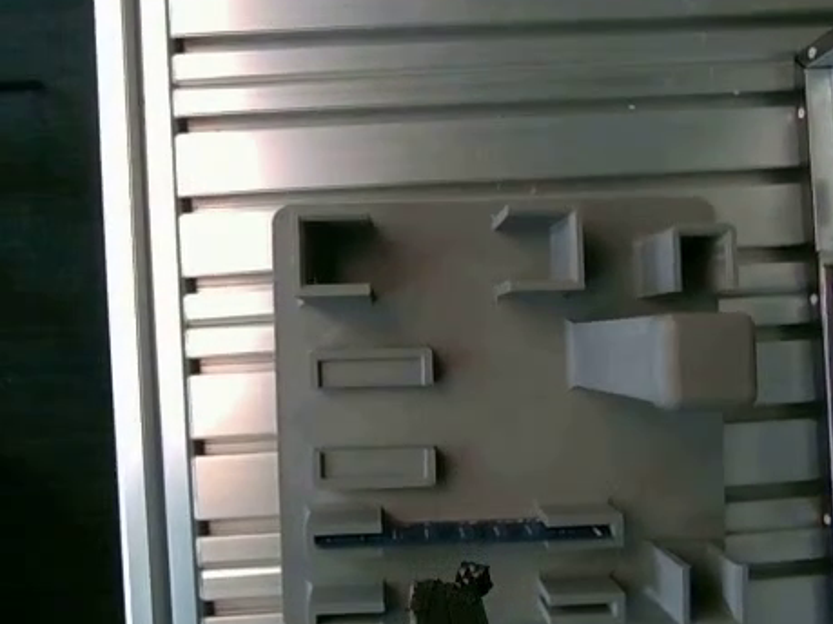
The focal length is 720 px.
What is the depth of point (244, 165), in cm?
35.5
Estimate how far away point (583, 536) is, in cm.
32.6
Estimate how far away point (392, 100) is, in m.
0.36
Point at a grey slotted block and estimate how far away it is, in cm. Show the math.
Location: (670, 361)
Opposite edges: (660, 316), (663, 406)
Apparent size = sqrt((663 - 660)^2 + (406 - 316)^2) = 90 px
Real size ≈ 2.7 cm
Depth = focal length * real size / apparent size = 720 * 2.7 / 90 = 21.6 cm
